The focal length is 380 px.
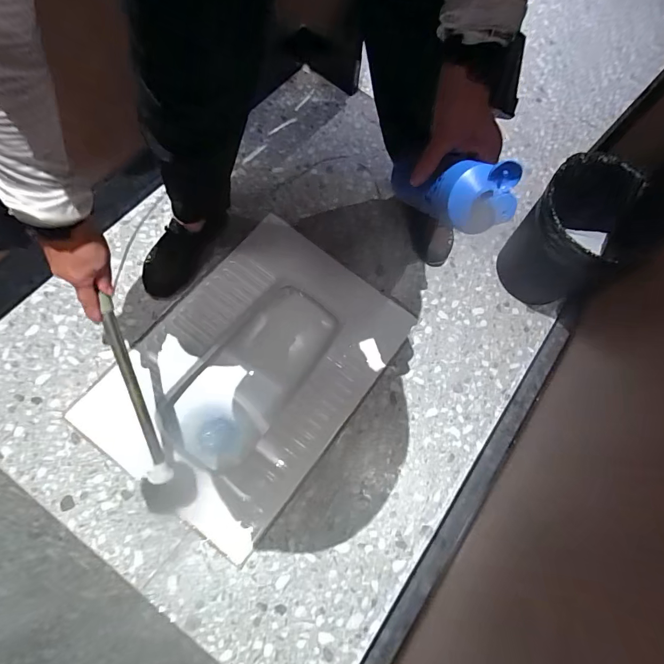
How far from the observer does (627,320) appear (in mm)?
585

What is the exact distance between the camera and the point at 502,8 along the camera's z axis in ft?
1.077

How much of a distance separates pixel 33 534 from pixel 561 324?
102.1 cm

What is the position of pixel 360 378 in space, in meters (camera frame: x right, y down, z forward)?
(0.061, 0.096, 0.794)

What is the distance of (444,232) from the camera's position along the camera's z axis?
0.883 metres

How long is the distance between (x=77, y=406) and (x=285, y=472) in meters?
0.409

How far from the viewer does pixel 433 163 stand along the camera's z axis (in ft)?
1.262

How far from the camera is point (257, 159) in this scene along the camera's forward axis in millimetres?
927

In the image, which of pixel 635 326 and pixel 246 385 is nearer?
pixel 635 326

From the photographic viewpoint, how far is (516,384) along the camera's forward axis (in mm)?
787

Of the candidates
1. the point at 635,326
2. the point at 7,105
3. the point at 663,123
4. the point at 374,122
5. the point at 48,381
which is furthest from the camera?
the point at 374,122

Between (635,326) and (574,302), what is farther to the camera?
(574,302)

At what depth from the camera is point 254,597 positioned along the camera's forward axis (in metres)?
0.669

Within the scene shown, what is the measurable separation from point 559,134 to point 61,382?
147.1 cm

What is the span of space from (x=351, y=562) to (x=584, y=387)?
0.495 m

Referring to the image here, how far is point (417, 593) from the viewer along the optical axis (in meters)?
0.672

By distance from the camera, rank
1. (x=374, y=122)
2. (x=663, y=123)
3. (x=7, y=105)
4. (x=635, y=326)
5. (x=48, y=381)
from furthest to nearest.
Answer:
(x=374, y=122) > (x=48, y=381) > (x=663, y=123) > (x=635, y=326) > (x=7, y=105)

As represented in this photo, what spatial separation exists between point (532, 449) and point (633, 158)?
54.8 cm

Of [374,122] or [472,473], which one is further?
[374,122]

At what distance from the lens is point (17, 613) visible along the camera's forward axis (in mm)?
473

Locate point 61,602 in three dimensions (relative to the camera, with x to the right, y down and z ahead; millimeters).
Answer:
(-355, 357, 530)

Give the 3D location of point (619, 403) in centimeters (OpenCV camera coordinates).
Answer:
(35.8, 8.8, 46.0)

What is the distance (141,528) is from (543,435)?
68.6 cm
